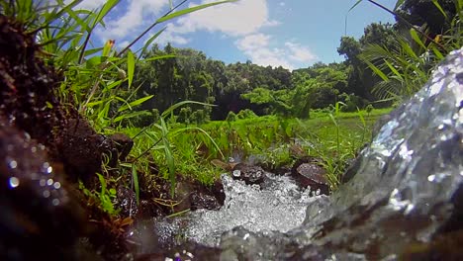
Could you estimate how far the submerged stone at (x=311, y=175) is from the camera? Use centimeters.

It's roughly 196 cm from the lens.

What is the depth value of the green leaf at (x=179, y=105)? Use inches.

Roughly 54 in from the viewpoint.

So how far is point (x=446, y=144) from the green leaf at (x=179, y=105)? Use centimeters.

Close to 55 cm.

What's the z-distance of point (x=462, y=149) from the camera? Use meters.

1.08 m.

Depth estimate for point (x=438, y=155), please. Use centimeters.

About 108 cm from the camera.

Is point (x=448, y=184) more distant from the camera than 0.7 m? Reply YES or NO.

YES.

